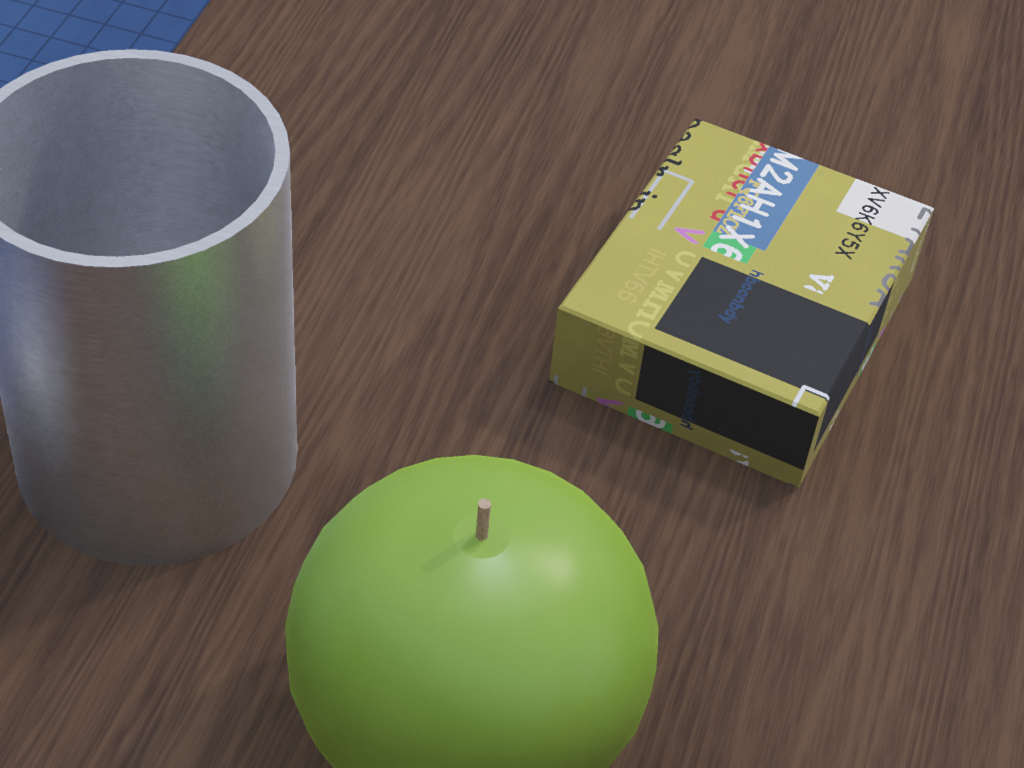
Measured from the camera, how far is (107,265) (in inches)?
14.83

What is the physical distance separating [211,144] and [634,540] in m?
0.14

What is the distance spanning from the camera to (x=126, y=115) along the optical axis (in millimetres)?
433

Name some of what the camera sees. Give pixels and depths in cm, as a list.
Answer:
- box [740,299]: 48.3 cm

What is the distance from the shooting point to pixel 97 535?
0.44 meters

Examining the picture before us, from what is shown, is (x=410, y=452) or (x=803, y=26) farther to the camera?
(x=803, y=26)

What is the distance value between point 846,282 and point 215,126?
169 mm

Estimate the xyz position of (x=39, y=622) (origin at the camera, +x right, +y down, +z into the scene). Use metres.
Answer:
(-0.110, 0.055, 0.438)

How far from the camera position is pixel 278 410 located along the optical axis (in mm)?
441

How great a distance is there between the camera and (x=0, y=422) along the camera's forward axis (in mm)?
477

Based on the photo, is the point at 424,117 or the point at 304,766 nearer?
the point at 304,766

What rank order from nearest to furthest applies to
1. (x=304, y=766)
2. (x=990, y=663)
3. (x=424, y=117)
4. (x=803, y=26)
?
(x=304, y=766) < (x=990, y=663) < (x=424, y=117) < (x=803, y=26)

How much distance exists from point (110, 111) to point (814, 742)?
0.22 m

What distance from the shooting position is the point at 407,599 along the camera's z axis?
1.198 feet

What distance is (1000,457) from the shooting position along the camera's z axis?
49.2cm

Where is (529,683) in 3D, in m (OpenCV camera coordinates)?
(0.003, 0.058, 0.362)

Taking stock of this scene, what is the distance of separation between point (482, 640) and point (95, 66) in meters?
0.16

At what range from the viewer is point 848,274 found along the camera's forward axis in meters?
0.49
